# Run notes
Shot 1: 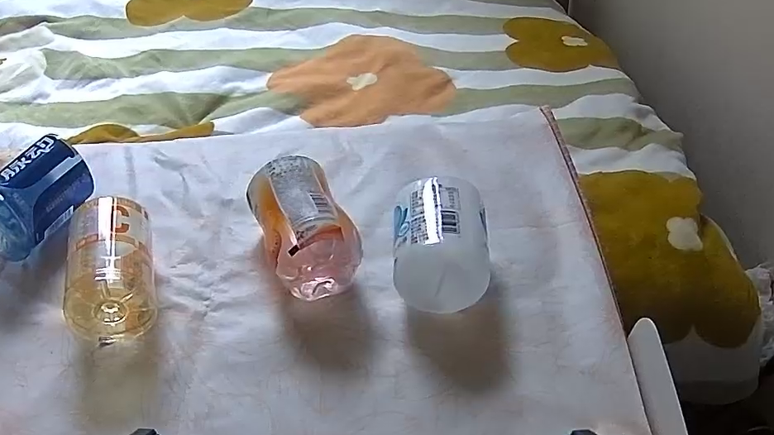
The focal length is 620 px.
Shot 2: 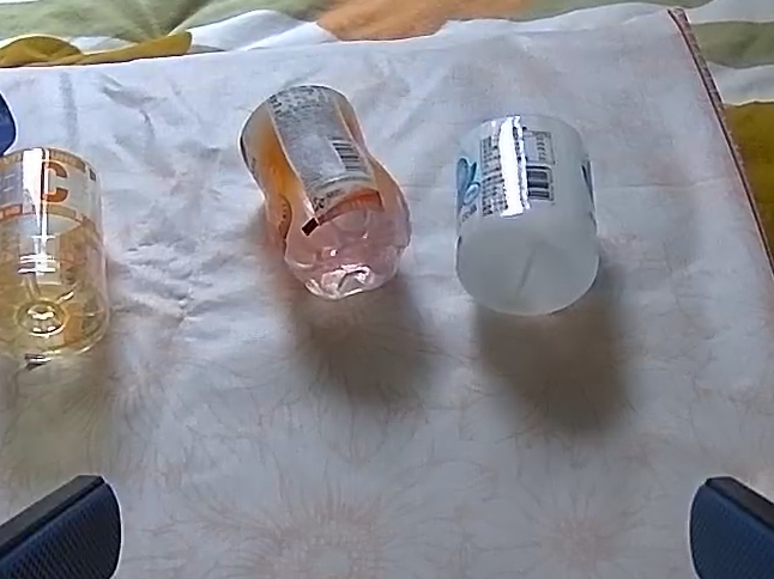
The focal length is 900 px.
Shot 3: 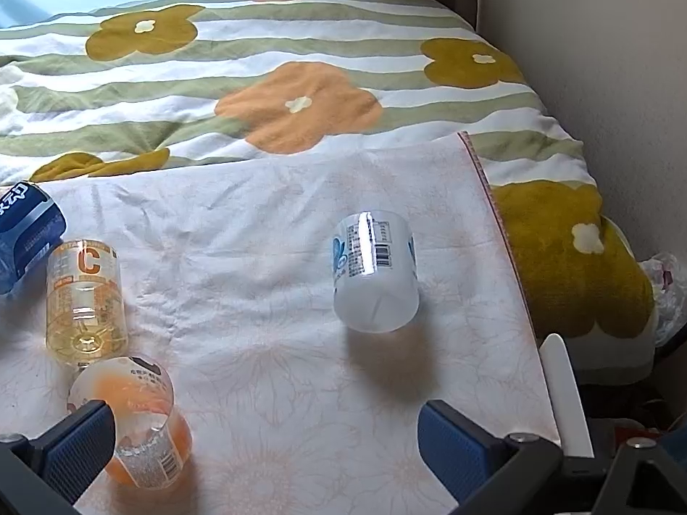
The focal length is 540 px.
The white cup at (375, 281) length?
0.090 metres or so.
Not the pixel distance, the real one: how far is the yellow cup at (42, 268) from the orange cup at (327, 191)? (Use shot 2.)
approx 0.120 metres
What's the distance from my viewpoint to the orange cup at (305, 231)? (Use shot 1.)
Around 0.363 metres.
